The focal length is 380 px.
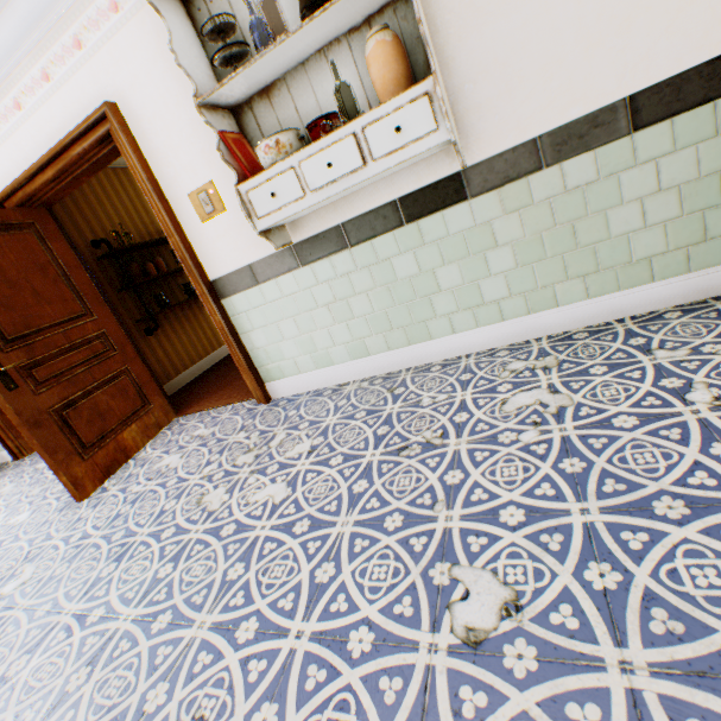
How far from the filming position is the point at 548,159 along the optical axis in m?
2.03

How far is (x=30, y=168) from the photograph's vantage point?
116 inches

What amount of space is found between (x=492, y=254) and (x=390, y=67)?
113cm

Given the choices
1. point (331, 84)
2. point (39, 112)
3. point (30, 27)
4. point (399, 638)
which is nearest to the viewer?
point (399, 638)

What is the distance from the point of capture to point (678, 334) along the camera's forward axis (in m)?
1.89

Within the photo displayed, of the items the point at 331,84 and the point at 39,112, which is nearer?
the point at 331,84

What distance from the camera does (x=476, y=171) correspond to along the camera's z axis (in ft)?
7.05

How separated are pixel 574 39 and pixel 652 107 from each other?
49 centimetres

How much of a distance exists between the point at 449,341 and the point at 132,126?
8.81ft

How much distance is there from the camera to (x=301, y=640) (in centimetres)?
120

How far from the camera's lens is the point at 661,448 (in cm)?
133

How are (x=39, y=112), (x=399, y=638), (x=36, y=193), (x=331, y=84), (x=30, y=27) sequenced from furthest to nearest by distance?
(x=36, y=193)
(x=39, y=112)
(x=30, y=27)
(x=331, y=84)
(x=399, y=638)

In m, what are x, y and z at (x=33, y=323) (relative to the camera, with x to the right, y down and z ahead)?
(-2.56, -0.29, 2.95)

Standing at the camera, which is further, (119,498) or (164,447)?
(164,447)

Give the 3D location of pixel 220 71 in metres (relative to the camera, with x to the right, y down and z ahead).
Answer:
(-0.85, -1.75, 2.27)

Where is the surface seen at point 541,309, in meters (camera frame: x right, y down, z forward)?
(1.12, -0.32, 2.37)

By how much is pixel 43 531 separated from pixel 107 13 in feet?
11.5

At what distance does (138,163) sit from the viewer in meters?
2.65

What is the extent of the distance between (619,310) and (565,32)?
144 centimetres

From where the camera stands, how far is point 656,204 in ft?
6.51

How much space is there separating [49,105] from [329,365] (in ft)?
9.23

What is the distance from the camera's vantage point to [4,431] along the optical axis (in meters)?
5.03

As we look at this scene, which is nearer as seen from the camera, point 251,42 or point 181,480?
point 251,42
